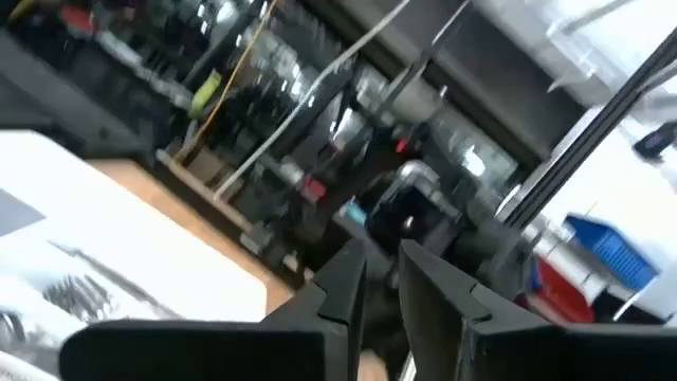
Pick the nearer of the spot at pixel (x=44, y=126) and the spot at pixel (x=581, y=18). the spot at pixel (x=44, y=126)
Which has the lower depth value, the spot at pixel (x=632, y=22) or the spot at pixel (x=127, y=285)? the spot at pixel (x=127, y=285)
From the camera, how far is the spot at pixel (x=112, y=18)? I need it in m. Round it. around 2.1 meters
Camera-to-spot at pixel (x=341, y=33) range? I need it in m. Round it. around 2.4 meters
